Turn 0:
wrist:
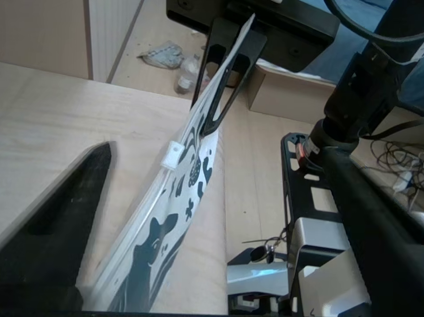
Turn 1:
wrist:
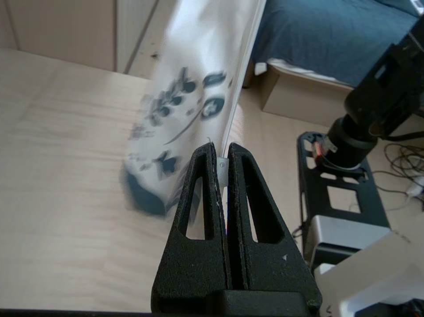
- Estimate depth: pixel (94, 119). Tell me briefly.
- Along the camera's viewing axis, pixel (94, 119) is 32 centimeters out.
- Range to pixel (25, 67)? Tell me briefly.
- The range from the camera to pixel (25, 67) is 34 centimeters.
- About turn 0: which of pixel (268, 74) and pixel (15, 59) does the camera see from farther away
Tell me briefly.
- Between pixel (268, 74) and pixel (15, 59), the more distant from the lens is pixel (268, 74).
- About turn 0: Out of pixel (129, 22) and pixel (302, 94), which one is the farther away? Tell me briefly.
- Between pixel (129, 22) and pixel (302, 94), the one lying at greater depth is pixel (129, 22).
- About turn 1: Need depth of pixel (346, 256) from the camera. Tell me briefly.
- Pixel (346, 256) sits 46 centimeters from the camera.
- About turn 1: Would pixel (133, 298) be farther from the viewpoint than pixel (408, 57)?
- no
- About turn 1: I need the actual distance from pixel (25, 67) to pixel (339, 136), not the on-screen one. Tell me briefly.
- The distance of pixel (25, 67) from pixel (339, 136) is about 52 centimeters.
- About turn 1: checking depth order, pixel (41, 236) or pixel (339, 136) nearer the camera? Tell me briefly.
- Checking pixel (41, 236) against pixel (339, 136), the one with less depth is pixel (41, 236).
